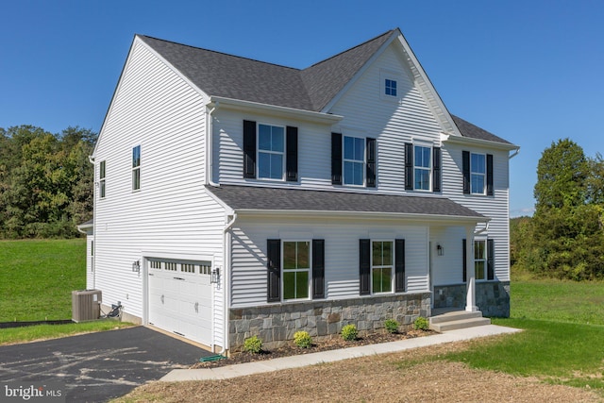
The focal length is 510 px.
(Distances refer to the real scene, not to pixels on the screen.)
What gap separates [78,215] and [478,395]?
43.7 meters

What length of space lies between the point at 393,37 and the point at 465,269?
8550mm

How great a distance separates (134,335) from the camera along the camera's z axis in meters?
14.6

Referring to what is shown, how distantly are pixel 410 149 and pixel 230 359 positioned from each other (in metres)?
9.42

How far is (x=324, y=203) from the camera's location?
13906 millimetres

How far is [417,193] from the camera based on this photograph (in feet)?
57.3

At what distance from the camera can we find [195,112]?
13695 millimetres

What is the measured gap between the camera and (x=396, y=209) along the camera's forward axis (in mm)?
15117

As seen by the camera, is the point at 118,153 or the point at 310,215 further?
the point at 118,153

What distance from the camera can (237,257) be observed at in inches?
479

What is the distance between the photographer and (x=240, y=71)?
16.5 m

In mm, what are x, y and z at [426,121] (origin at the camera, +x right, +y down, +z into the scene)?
(4331, -2800, 17812)

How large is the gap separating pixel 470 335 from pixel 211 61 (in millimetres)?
11470

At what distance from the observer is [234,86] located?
14.7 m

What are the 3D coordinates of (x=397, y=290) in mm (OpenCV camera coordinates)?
(2833, 2624, 15094)

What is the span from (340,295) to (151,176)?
701cm

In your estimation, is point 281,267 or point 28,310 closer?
point 281,267

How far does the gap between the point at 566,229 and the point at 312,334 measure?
3735cm

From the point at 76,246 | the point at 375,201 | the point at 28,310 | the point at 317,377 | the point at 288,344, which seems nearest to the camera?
the point at 317,377

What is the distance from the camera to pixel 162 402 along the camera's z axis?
8.35 meters

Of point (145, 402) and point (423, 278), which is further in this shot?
point (423, 278)

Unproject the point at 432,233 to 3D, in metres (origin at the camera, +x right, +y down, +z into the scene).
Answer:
(4.53, 1.11, 17.70)

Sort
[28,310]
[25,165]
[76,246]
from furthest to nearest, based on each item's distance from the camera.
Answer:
[25,165] → [76,246] → [28,310]
